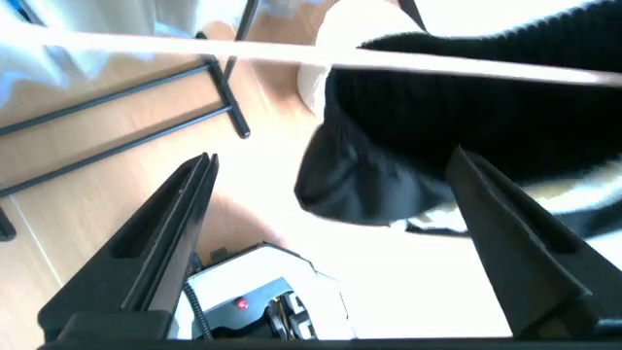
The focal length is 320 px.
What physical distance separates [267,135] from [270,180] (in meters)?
0.175

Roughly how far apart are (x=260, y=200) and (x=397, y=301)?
75.0 cm

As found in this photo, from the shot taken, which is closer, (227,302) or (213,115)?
(227,302)

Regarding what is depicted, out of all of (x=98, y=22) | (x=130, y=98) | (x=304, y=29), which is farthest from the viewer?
(x=304, y=29)

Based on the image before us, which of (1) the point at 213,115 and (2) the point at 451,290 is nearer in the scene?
(1) the point at 213,115

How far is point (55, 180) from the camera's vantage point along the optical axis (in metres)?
0.960

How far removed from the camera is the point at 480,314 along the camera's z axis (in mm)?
1534

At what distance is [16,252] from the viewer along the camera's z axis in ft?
2.978

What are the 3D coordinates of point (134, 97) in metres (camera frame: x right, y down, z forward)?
(-0.588, -0.263, 1.069)

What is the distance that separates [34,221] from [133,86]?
0.510 m

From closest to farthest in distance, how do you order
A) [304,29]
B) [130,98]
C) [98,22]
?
1. [98,22]
2. [130,98]
3. [304,29]

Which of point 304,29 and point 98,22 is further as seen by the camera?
point 304,29

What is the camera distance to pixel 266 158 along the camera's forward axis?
3.991 feet

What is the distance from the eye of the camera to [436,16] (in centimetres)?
154.7

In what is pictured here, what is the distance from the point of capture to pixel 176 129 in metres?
1.099

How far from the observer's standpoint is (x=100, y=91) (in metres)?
1.032

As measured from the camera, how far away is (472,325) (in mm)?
1508

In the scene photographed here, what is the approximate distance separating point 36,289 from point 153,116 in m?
0.617

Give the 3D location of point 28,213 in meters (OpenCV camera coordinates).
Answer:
(-0.824, 0.113, 0.927)

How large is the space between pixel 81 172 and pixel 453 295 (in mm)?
1591

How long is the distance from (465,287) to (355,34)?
49.55 inches

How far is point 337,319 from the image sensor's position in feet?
3.194

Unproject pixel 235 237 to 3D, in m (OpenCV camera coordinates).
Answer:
(-0.258, 0.223, 1.132)
